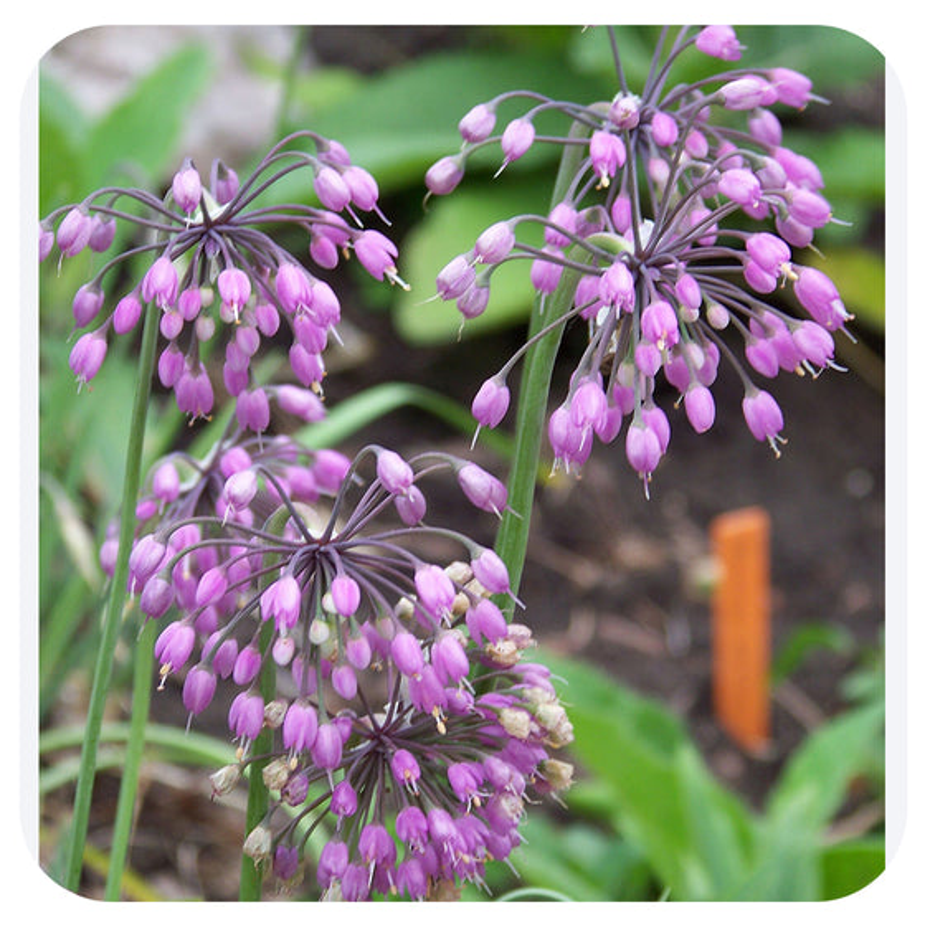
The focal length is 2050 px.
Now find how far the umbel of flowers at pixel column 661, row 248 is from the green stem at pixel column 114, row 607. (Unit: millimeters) 89 mm
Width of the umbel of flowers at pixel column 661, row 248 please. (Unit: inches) 2.2 in
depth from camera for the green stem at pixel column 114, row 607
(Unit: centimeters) 28.2 cm
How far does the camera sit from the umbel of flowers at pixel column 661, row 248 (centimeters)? 26.6 cm
